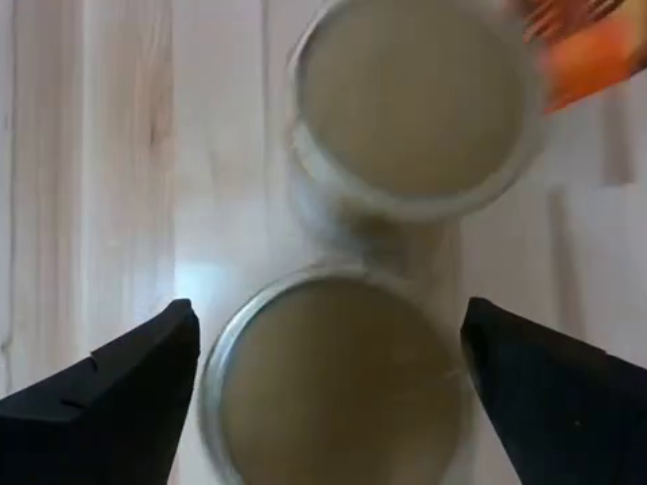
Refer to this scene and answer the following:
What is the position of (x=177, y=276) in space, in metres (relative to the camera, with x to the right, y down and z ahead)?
(-0.068, 0.016, 0.197)

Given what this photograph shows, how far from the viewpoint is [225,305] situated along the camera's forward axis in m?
0.198

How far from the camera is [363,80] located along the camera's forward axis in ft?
0.323

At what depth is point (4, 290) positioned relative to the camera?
0.618ft

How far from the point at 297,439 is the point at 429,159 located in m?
0.066

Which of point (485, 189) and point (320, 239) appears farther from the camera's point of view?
point (320, 239)

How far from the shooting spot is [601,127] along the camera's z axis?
0.225 metres

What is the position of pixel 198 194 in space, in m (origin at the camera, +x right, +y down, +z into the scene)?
(-0.059, -0.023, 0.202)

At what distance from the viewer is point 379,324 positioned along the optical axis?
0.093 m

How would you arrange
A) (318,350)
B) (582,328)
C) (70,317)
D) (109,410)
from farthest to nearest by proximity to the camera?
(582,328), (70,317), (318,350), (109,410)

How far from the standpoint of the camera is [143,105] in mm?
204

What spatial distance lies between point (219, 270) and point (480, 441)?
5.61 inches

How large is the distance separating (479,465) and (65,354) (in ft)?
0.637

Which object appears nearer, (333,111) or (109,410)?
(109,410)

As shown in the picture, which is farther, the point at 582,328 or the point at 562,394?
the point at 582,328

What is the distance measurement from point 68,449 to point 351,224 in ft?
0.543

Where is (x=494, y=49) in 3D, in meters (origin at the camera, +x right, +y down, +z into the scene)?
(0.038, -0.044, 0.102)

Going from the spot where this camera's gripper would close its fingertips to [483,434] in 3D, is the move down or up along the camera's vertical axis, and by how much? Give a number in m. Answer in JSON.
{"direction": "down", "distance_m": 0.067}

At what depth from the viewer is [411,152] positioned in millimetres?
99

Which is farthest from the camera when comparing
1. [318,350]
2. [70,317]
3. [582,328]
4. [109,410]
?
[582,328]

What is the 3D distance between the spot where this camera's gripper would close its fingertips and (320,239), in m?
0.098

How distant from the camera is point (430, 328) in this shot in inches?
3.76

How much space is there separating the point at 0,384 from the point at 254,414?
166 millimetres

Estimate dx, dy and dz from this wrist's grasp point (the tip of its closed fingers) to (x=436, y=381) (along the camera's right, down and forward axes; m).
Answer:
(0.022, 0.009, -0.016)

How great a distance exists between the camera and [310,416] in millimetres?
89

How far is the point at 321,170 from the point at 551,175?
0.167 meters

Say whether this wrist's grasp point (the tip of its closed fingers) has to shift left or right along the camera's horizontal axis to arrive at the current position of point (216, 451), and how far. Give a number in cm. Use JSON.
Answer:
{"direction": "left", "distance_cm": 2.3}
